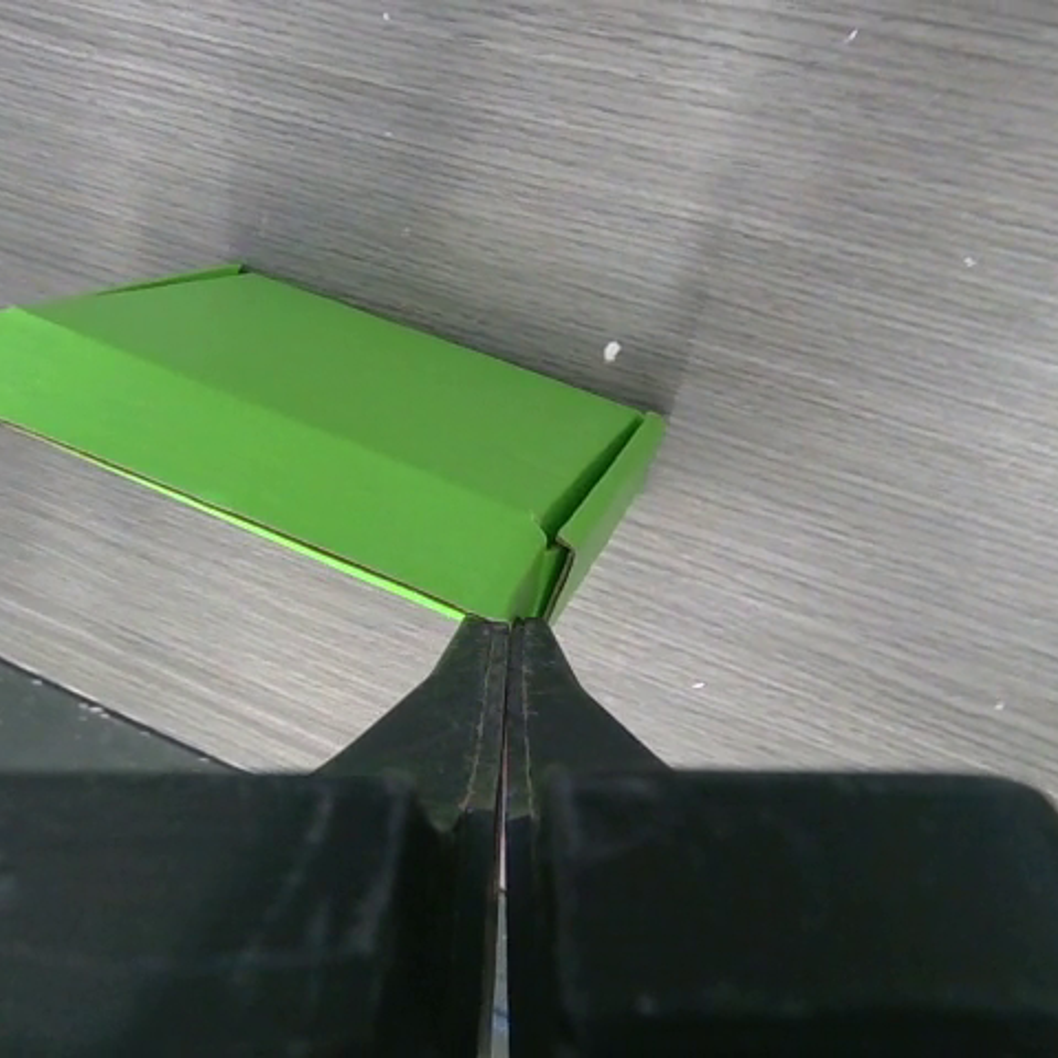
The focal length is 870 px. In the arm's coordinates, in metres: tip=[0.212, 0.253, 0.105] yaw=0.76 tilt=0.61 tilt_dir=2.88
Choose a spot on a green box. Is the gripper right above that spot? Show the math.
Green box: at (435, 468)
Spot straight below the gripper: (622, 494)
Offset right in the image ≈ -0.018 m
Offset up in the image ≈ 0.024 m
Image right, in the arm's axes = (cos(yaw), sin(yaw)) = (cos(0.76), sin(0.76)) = (0.725, 0.689)
Image up, in the arm's axes = (-sin(yaw), cos(yaw)) = (-0.689, 0.725)
Move = offset right × image right + offset up × image up = -0.018 × (0.725, 0.689) + 0.024 × (-0.689, 0.725) = (-0.030, 0.005) m
Goal = tip + move = (0.212, 0.253) + (-0.030, 0.005) = (0.182, 0.258) m
Length of the move = √((-0.030)² + 0.005²) = 0.030 m
Lined up (within 0.02 m)? 0.030 ≥ 0.02, so no
